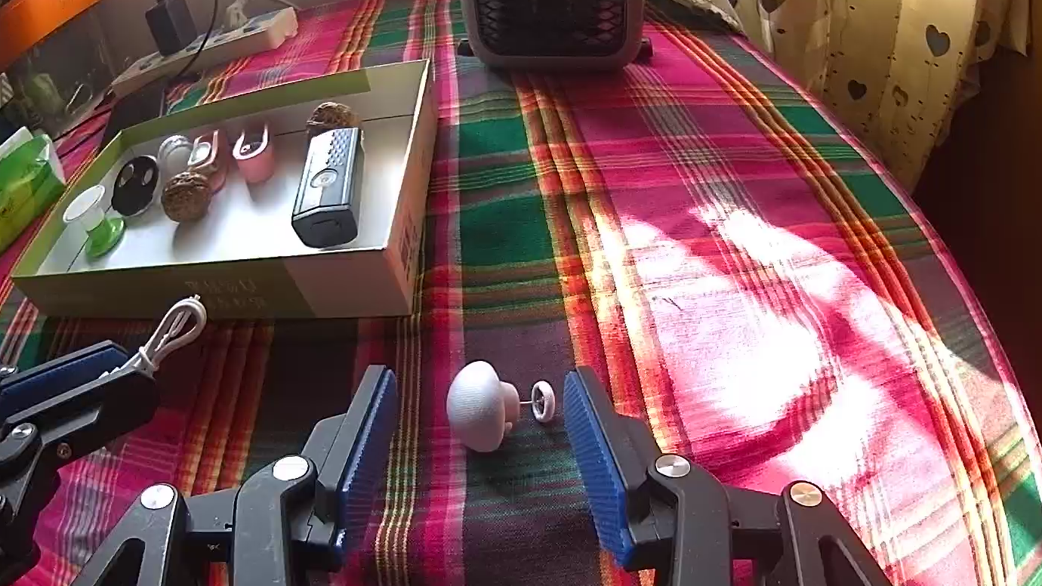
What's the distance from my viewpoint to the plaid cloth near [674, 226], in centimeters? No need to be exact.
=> 18
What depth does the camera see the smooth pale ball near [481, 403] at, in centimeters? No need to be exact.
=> 12
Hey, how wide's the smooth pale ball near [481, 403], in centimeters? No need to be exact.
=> 2
